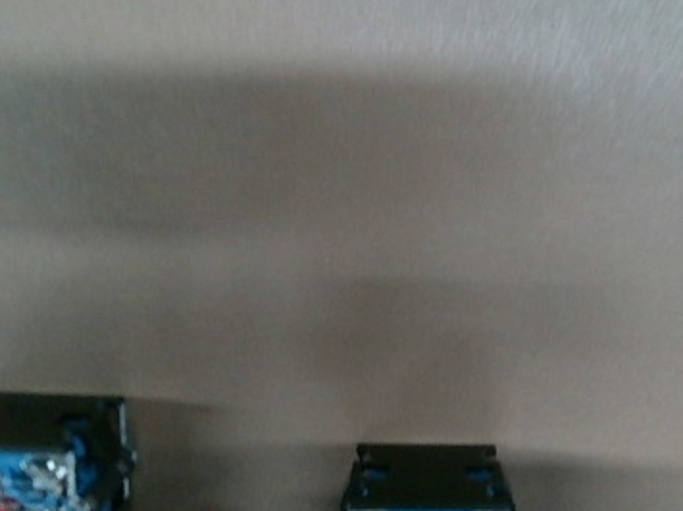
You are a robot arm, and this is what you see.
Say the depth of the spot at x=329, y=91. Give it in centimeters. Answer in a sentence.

The range from the camera to the spot at x=329, y=91 is 15.3 centimeters.

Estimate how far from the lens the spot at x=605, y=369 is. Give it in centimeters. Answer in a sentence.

The range from the camera to the spot at x=605, y=369 is 16.1 centimeters.

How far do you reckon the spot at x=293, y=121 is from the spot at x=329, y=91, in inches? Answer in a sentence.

The segment joining the spot at x=293, y=121 and the spot at x=329, y=91 has a length of 0.4 inches.

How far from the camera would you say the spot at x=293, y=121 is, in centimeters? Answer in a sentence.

Along the camera's viewing axis, the spot at x=293, y=121 is 15.6 centimeters out.

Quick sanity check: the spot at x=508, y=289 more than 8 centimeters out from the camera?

Yes

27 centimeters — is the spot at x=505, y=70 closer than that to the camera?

Yes

